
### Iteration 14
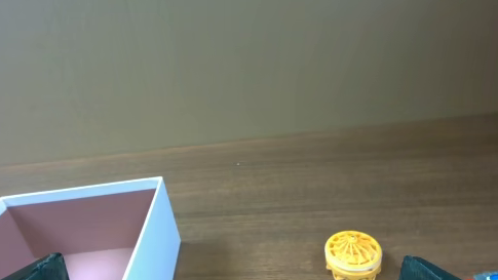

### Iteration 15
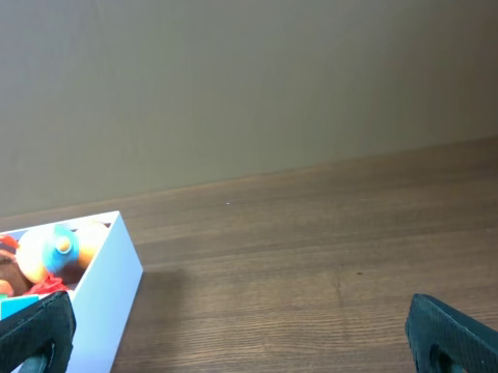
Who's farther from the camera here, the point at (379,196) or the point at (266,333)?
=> the point at (379,196)
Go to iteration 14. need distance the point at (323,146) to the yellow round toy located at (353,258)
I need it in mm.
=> 284 millimeters
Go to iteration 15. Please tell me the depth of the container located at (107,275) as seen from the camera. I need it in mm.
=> 327 millimeters
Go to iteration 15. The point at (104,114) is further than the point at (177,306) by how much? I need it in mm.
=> 229 millimeters
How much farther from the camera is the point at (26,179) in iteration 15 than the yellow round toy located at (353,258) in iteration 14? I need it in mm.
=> 340 millimeters
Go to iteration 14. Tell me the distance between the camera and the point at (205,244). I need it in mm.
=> 382 millimeters
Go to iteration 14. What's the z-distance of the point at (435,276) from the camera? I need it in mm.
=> 79 millimeters
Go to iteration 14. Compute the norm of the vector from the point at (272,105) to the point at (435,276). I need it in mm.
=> 545 millimeters
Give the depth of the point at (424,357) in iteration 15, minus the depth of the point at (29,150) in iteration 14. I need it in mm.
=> -582 millimeters
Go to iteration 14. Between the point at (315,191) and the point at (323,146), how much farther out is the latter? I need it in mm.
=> 117 millimeters
